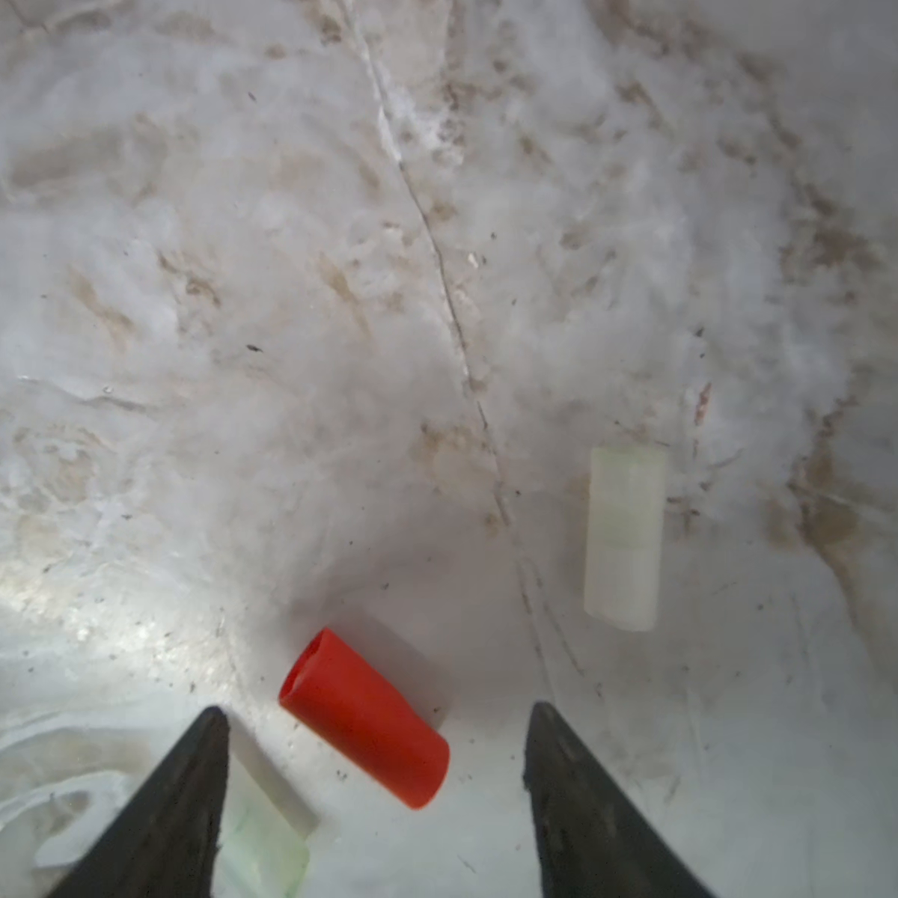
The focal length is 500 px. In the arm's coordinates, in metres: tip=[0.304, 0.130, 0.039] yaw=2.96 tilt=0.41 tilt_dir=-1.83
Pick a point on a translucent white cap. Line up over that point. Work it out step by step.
Translucent white cap: pixel (623, 536)
Going straight down, the gripper lands at: (379, 684)
Offset right in the picture ≈ 0.057 m
Offset up in the picture ≈ 0.030 m
Picture right, in the arm's axes = (cos(yaw), sin(yaw)) = (cos(2.96), sin(2.96)) = (-0.984, 0.181)
Picture up, in the arm's axes = (-sin(yaw), cos(yaw)) = (-0.181, -0.984)
Move = offset right × picture right + offset up × picture up = 0.057 × (-0.984, 0.181) + 0.030 × (-0.181, -0.984) = (-0.062, -0.019) m
Target = tip + move = (0.304, 0.130) + (-0.062, -0.019) = (0.242, 0.111) m
Distance to move = √((-0.062)² + (-0.019)²) = 0.065 m
Lined up before moving (within 0.02 m)? 0.065 ≥ 0.02, so no
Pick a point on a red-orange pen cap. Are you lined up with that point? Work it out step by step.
Red-orange pen cap: pixel (364, 719)
Going straight down, the gripper lands at: (379, 684)
Offset right in the picture ≈ -0.004 m
Offset up in the picture ≈ -0.006 m
Picture right, in the arm's axes = (cos(yaw), sin(yaw)) = (cos(2.96), sin(2.96)) = (-0.984, 0.181)
Picture up, in the arm's axes = (-sin(yaw), cos(yaw)) = (-0.181, -0.984)
Move = offset right × picture right + offset up × picture up = -0.004 × (-0.984, 0.181) + (-0.006) × (-0.181, -0.984) = (0.005, 0.005) m
Target = tip + move = (0.304, 0.130) + (0.005, 0.005) = (0.309, 0.135) m
Distance to move = √(0.005² + 0.005²) = 0.007 m
Lined up (within 0.02 m)? 0.007 < 0.02, so yes
